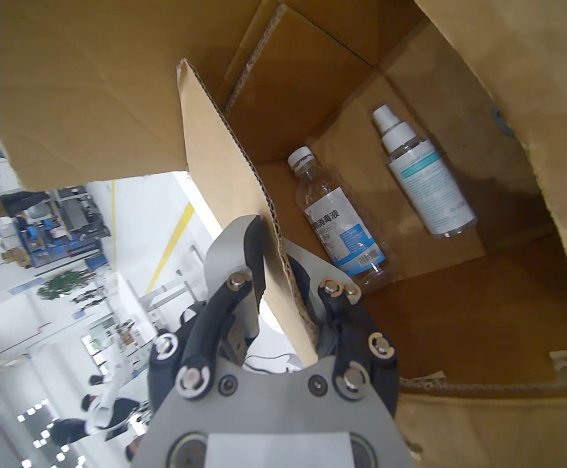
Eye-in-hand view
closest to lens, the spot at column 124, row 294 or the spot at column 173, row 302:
the spot at column 124, row 294
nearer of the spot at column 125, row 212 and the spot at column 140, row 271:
the spot at column 125, row 212
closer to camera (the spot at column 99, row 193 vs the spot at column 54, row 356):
the spot at column 99, row 193
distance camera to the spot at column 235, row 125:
0.20 m
